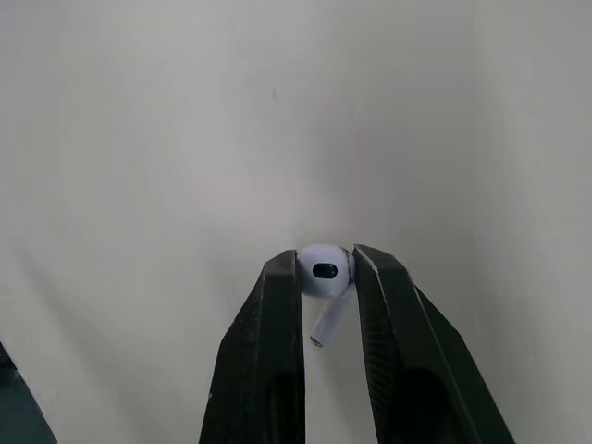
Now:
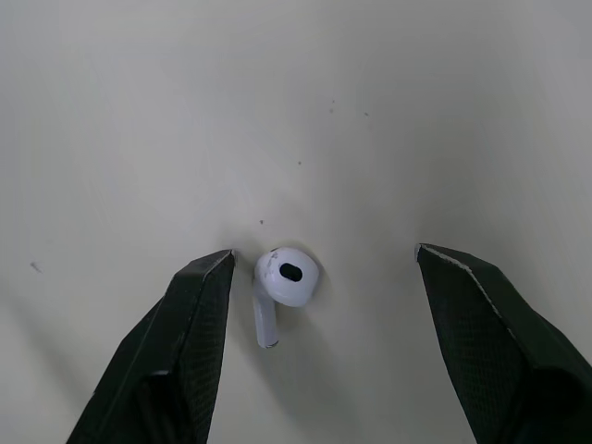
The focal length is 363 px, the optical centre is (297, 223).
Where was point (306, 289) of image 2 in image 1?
moved
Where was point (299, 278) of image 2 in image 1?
moved
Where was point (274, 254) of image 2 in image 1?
moved
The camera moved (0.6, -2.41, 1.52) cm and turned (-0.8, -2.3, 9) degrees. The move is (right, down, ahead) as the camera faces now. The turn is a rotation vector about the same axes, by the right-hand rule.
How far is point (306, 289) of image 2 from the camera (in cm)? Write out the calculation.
In image 1: it moved, so can't triangulate
Estimated depth ≈ 9.8 cm
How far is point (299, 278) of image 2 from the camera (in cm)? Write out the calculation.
In image 1: it moved, so can't triangulate
Estimated depth ≈ 9.8 cm
